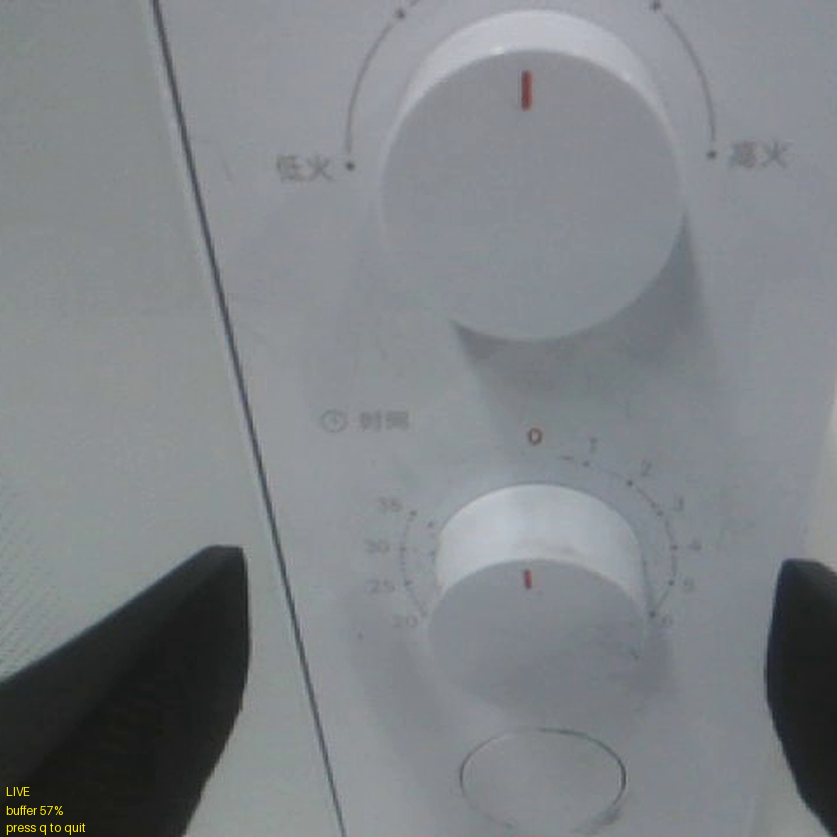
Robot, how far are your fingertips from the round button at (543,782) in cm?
About 9 cm.
